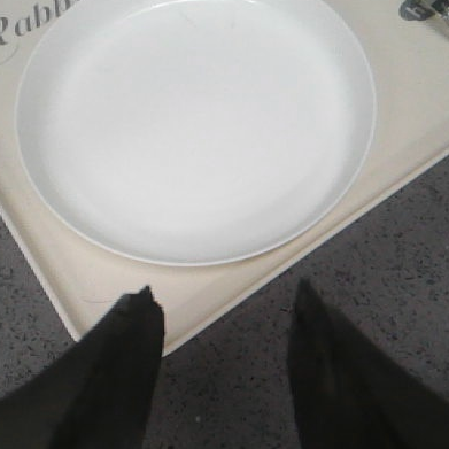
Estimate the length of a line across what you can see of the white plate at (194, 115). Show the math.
Actual size ≈ 18.4 cm
Opposite edges: (16, 113), (374, 113)
Size in the image = 374 - 16 = 358 px
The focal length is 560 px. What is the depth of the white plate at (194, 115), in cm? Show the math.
Depth = focal length × actual size / size in the image = 560 × 18.4 / 358 = 28.8 cm
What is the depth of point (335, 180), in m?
0.28
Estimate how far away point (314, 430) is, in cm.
10.5
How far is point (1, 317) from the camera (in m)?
0.27
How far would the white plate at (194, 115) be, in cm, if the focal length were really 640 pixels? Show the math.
Depth = focal length × actual size / size in the image = 640 × 18.4 / 358 = 32.9 cm
